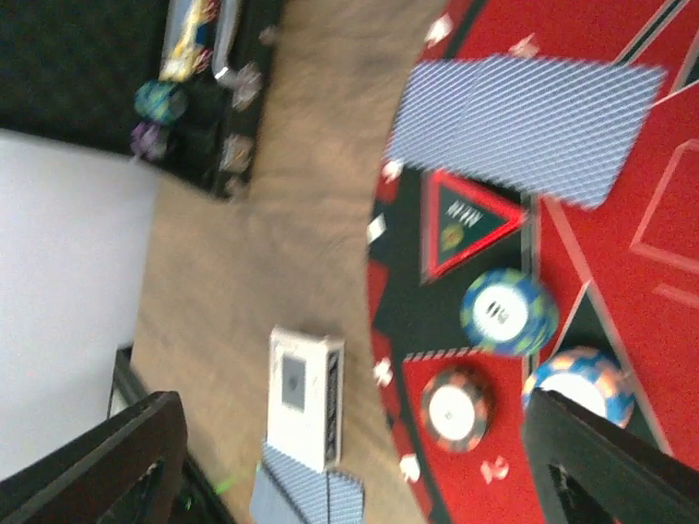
Along the viewing direction, how far away is point (182, 378) (millimetres)? No need to be exact. Answer in JSON.
Answer: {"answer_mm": 490}
Measure how far point (240, 396) and point (182, 378) are from each other. [millimetres] No need to be exact. Answer in JSON.
Answer: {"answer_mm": 124}
Of point (506, 332) and point (240, 396), which has the smaller depth? Answer in JSON.
Answer: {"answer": "point (506, 332)"}
How far away does point (392, 412) sit from the point where this was shot (millimetres)? No need to be exact. Answer in JSON.
Answer: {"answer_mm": 273}
Could you estimate how far point (568, 384) is from the camera (millimetres)? No need to be exact. Answer in JSON.
Answer: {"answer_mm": 183}
How far off is point (630, 302) from whoever took this picture (millimetres)? No need to be exact. Answer in JSON.
Answer: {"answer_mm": 182}
From this vantage point, how far off is point (652, 175) (millimetres)? No need to be exact. Answer in JSON.
Answer: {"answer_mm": 177}
Measure the straight-line distance from point (630, 302) to point (506, 332). [millimetres] No need to be exact. Answer in JSON.
Answer: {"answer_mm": 53}
